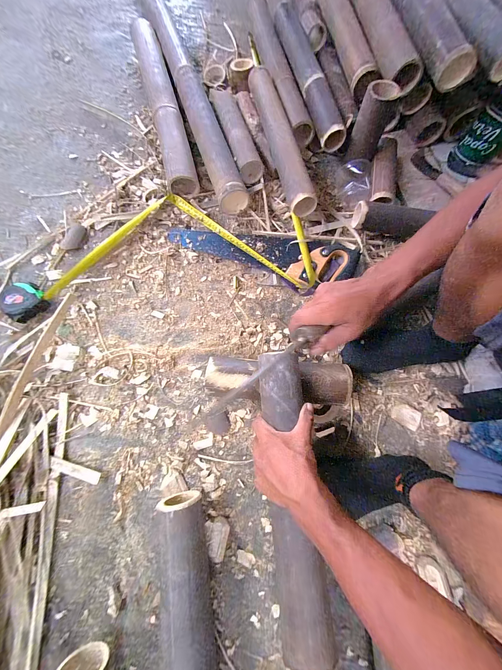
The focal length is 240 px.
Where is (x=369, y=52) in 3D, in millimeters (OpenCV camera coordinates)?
(311, -740, 582)

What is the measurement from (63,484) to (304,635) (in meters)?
0.455

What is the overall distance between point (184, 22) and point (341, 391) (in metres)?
1.291

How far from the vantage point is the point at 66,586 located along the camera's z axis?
435 mm

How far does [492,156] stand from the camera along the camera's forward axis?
1.891 feet

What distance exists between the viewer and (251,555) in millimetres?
451

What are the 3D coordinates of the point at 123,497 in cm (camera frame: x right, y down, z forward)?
(-23.6, 29.9, 46.7)

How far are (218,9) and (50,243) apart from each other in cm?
104.2

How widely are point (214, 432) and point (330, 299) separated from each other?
0.356 m

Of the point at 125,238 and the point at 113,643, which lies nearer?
the point at 113,643

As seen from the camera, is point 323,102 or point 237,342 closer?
point 237,342

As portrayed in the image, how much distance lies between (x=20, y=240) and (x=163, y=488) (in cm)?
66.5

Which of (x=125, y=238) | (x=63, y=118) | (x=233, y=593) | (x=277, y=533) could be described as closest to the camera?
(x=277, y=533)

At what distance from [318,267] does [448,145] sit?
1.810 ft

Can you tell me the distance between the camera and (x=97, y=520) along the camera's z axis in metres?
0.457

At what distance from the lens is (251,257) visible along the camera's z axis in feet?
1.809

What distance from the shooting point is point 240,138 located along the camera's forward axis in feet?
1.941

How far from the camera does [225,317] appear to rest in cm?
55.3

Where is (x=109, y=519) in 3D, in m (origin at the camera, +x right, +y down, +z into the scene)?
(-0.255, 0.332, 0.458)

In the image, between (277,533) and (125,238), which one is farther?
(125,238)

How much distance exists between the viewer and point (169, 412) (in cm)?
50.2

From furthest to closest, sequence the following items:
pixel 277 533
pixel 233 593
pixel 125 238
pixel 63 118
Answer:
pixel 63 118
pixel 125 238
pixel 233 593
pixel 277 533

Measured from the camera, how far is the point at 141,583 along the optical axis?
440mm
